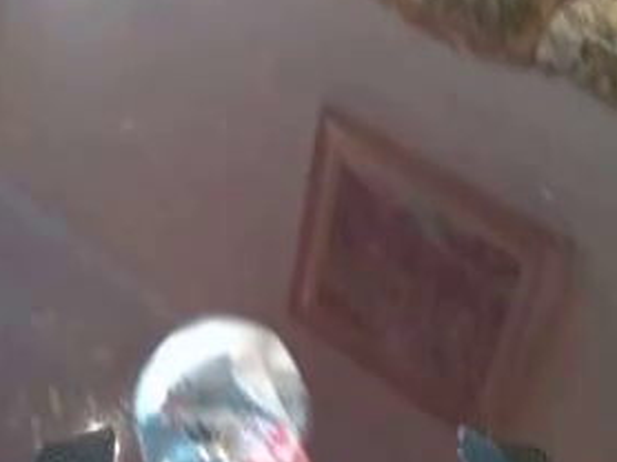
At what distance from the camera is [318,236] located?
1.381ft

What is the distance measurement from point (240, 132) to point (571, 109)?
0.27 metres

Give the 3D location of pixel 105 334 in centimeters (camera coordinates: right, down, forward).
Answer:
(-9.9, 3.7, 34.4)

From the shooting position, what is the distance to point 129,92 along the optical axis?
18.81 inches

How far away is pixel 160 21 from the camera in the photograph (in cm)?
55.1

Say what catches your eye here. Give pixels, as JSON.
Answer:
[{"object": "silver-white wrapper", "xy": [227, 425]}]

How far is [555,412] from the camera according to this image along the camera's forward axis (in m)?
0.37

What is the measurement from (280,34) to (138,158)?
18.3 cm

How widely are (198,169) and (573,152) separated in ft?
0.91

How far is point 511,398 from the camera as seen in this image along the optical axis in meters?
0.37

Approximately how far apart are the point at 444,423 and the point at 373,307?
63mm

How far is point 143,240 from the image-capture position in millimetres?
390

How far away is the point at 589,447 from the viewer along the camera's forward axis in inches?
14.14

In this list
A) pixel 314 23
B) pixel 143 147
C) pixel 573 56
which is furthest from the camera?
pixel 573 56

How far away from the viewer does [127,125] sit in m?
0.45

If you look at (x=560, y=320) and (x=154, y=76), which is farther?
(x=154, y=76)

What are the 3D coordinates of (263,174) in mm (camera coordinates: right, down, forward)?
(-29, -27, 447)

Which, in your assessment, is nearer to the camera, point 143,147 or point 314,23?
point 143,147
